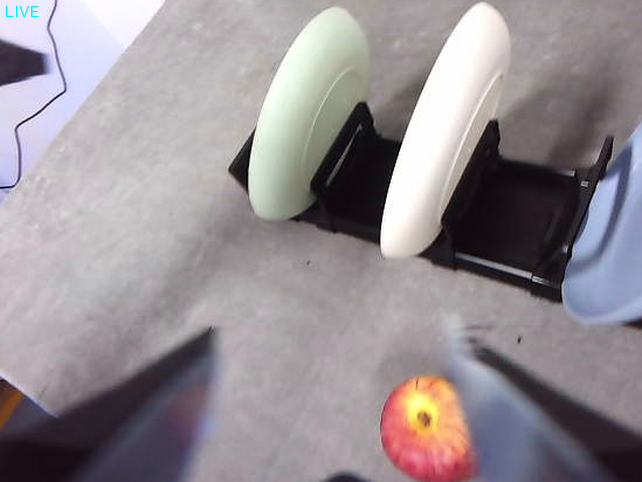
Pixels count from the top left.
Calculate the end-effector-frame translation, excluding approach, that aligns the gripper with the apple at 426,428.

Shift 61 millimeters to the right and 176 millimeters down.

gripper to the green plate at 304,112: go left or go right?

Left, judging by the image.

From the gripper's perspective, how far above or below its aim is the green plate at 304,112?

Roughly 15 millimeters up.

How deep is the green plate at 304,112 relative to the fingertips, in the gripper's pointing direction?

Around 311 millimeters forward.

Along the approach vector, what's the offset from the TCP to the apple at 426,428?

171 millimeters or so.

